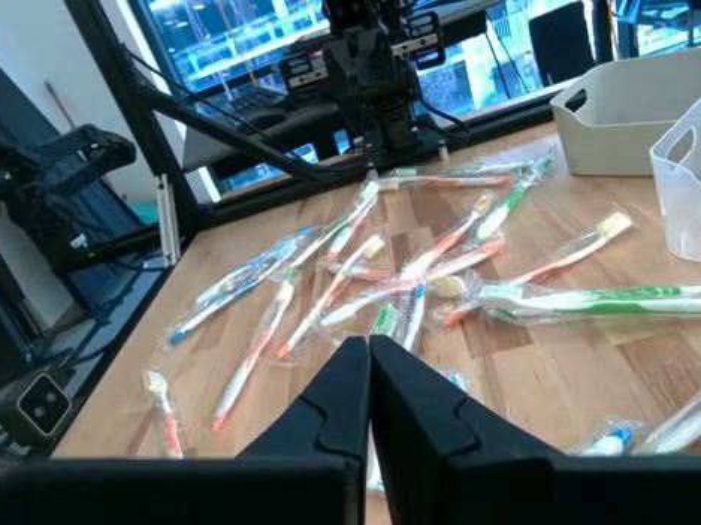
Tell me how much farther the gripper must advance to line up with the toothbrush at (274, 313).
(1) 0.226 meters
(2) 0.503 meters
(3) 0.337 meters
3
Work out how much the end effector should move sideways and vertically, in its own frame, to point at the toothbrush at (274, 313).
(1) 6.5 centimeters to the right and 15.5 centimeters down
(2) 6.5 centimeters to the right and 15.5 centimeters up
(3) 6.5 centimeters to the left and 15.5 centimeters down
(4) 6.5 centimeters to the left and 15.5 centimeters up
3
